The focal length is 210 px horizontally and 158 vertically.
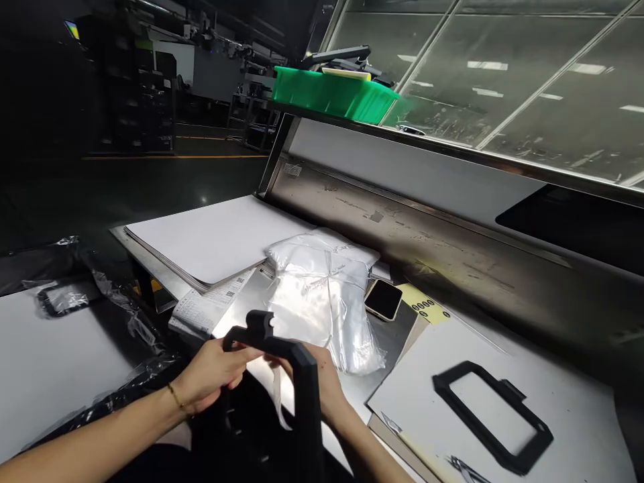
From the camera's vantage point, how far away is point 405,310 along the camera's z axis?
611mm

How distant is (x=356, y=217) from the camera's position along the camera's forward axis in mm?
730

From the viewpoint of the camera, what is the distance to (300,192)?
77.0 cm

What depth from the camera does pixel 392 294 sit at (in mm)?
620

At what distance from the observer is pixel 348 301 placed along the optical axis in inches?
19.79

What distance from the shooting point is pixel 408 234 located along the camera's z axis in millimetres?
703

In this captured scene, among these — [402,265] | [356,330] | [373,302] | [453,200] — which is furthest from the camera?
[402,265]

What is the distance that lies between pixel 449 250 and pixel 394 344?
14.26 inches

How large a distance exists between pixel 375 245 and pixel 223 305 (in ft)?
1.766

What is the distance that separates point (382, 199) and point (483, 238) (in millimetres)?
260

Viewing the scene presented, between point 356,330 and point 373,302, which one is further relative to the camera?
point 373,302

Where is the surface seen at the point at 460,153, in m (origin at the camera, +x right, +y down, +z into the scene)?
(0.218, -0.195, 0.424)

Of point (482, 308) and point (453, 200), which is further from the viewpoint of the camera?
point (482, 308)

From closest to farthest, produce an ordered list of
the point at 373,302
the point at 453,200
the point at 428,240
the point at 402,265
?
the point at 373,302
the point at 453,200
the point at 428,240
the point at 402,265

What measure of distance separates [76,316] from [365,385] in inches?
29.74

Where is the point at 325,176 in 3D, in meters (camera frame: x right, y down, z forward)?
(0.005, -0.283, 0.714)

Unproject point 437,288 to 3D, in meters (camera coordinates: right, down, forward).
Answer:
(0.310, 0.176, 0.728)

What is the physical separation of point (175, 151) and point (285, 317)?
3.800 meters

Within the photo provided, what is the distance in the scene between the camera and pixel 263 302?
0.434 meters

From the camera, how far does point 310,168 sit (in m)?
0.723

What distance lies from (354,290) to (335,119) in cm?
49.2

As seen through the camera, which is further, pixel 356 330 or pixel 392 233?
pixel 392 233

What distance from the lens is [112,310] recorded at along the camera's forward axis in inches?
19.18
